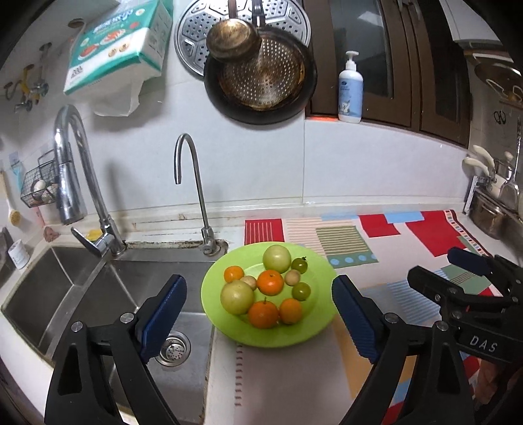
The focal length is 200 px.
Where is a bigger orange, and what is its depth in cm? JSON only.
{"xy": [269, 280], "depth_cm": 28.8}
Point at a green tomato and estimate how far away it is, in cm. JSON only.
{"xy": [302, 289], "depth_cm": 27.9}
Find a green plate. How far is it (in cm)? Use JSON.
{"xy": [318, 307], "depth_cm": 26.4}
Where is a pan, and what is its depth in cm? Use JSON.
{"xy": [269, 87], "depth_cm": 31.5}
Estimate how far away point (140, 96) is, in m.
0.335
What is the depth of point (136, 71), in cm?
23.8
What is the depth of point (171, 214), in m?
0.481
